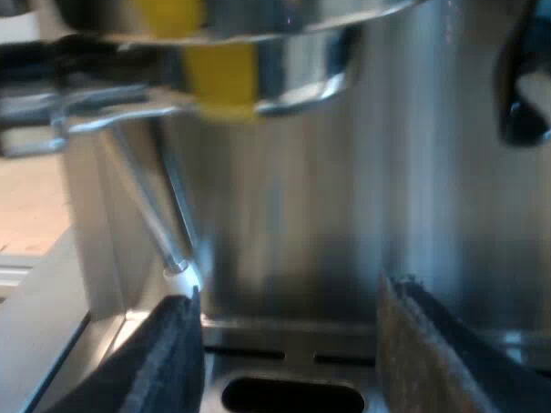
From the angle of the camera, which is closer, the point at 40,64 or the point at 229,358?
the point at 40,64

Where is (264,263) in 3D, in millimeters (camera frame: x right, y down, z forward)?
(-5, 25, 245)

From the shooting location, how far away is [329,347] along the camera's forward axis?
24.4cm

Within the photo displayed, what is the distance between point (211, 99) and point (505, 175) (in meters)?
0.129

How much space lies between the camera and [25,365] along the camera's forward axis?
264 millimetres

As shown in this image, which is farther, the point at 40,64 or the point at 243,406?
the point at 243,406

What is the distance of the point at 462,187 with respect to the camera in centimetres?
21.4

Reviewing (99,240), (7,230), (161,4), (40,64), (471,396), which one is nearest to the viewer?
(471,396)

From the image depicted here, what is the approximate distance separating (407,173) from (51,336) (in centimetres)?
19.2

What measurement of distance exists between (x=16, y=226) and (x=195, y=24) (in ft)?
1.396

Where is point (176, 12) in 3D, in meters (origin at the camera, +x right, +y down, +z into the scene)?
(-0.018, -0.035, 0.100)

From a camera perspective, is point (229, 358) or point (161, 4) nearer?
point (161, 4)

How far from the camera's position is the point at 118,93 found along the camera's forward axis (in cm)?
14.4

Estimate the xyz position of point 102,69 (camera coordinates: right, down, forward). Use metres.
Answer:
(-0.044, -0.035, 0.144)

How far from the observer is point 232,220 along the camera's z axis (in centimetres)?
23.7

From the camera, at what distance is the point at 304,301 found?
251 mm

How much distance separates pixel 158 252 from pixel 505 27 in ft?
0.528

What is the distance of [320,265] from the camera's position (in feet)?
0.790

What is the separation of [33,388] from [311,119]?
0.172 m

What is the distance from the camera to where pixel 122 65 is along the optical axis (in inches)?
5.66

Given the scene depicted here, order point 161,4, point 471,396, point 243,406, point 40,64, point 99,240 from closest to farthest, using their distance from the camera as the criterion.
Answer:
point 471,396 < point 161,4 < point 40,64 < point 243,406 < point 99,240

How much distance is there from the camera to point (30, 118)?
138mm

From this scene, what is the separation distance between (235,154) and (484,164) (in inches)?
3.74
